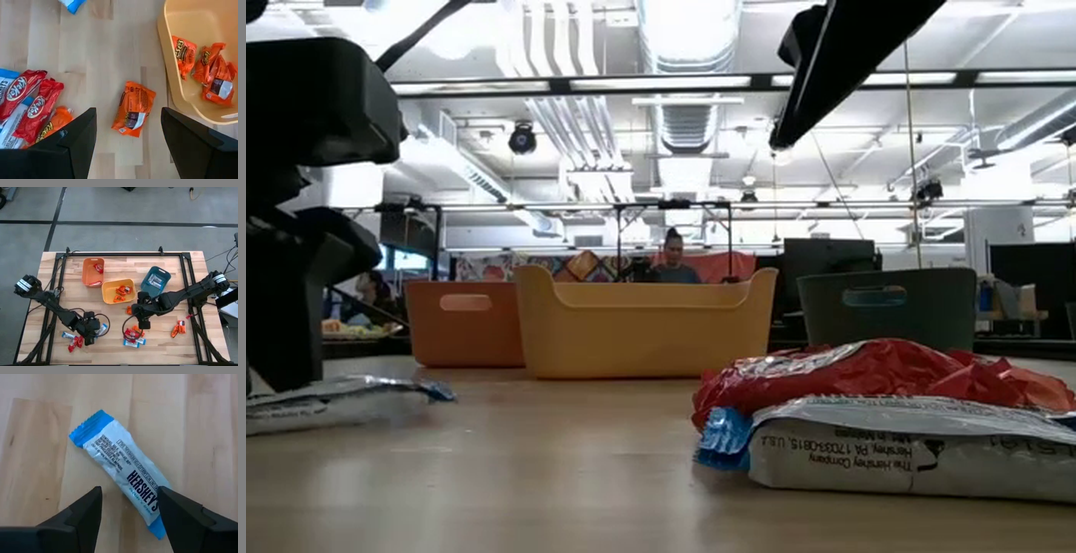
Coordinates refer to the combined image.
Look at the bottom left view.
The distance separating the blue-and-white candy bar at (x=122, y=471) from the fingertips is 17 millimeters.
